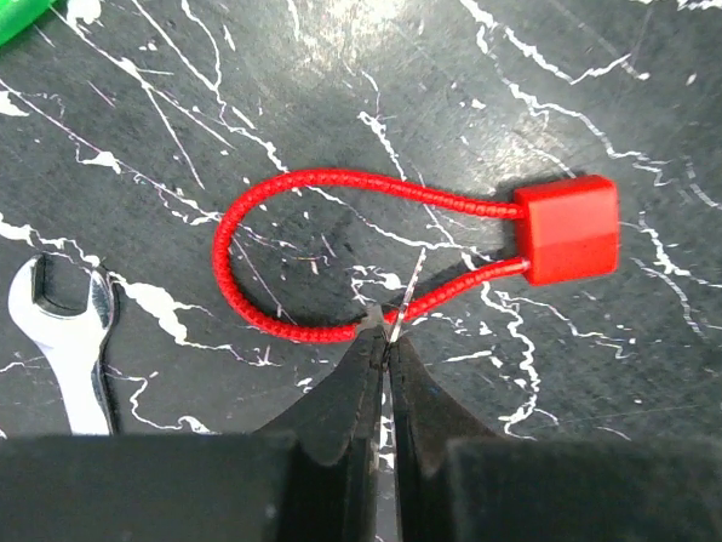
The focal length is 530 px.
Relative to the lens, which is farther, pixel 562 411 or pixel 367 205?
pixel 562 411

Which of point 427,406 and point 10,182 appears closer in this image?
point 427,406

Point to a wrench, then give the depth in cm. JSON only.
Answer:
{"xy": [70, 337], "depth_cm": 19.0}

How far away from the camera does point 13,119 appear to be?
0.567 ft

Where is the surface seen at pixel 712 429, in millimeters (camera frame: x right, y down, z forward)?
(157, 71, 221)

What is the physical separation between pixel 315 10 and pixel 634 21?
10.5cm

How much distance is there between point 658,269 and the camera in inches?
7.74

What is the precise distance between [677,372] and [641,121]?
106 millimetres

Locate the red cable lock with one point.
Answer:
(568, 228)

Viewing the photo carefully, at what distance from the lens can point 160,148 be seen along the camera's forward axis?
0.581ft

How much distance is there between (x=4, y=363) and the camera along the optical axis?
0.197m

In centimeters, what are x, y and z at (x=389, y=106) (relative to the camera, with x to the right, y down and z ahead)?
(1.0, -5.5, 17.5)

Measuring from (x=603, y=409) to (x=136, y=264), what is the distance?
0.193 metres

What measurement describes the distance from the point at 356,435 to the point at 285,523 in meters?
0.040

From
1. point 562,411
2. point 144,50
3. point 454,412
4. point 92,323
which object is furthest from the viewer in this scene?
point 562,411

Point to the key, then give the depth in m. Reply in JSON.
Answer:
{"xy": [408, 291], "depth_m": 0.195}

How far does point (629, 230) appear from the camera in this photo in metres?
0.192

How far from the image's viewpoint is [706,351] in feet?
0.684

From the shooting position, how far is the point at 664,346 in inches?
8.14

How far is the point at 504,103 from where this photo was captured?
17.6cm
